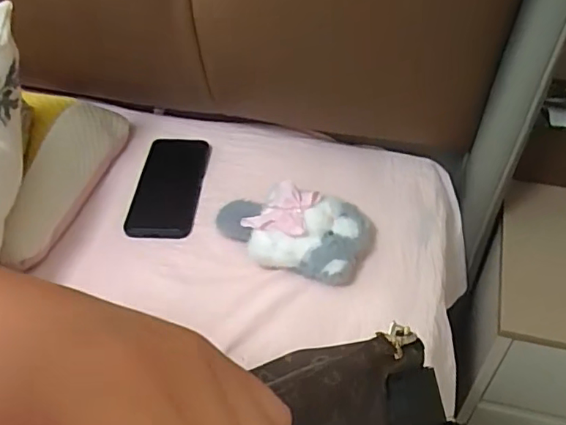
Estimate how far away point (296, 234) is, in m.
0.59
